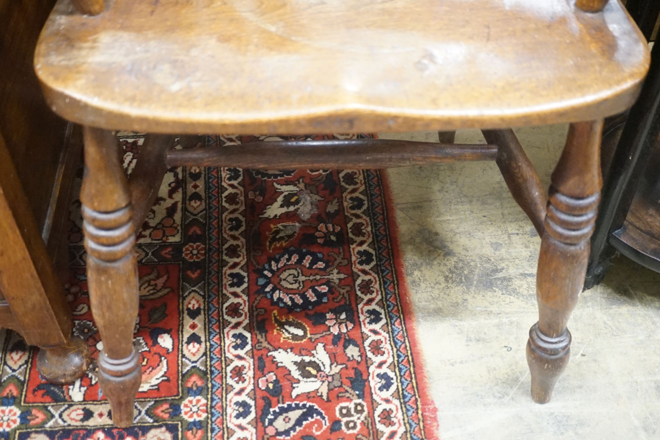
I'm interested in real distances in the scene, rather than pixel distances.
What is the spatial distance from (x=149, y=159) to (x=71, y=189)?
42 centimetres

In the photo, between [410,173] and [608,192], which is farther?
[410,173]

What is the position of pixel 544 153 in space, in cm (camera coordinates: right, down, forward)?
(46, -14, 147)

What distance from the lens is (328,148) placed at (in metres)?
0.91

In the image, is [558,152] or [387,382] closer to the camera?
[387,382]

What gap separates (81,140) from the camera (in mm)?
1325

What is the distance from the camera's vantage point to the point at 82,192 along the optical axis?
31.0 inches

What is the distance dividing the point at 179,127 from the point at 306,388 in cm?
53

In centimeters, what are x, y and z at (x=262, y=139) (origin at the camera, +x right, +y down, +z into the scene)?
(-15, -18, 151)

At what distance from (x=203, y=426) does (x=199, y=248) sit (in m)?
0.36

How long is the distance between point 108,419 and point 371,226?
22.7 inches

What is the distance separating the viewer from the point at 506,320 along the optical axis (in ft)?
3.80

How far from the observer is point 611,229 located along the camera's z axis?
109cm

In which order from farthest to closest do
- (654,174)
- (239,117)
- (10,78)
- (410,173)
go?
(410,173) → (654,174) → (10,78) → (239,117)

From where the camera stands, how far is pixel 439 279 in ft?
4.00

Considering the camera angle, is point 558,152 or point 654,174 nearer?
point 654,174

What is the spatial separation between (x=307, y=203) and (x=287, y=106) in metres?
0.70

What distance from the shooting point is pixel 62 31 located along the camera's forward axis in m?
0.74

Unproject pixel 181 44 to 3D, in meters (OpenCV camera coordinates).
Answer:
(-0.16, -0.18, 0.72)

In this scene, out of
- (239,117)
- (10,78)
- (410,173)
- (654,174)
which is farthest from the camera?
(410,173)

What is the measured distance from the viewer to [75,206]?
1349 mm

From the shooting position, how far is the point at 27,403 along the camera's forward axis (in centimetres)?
103

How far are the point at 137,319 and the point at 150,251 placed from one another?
0.55 ft
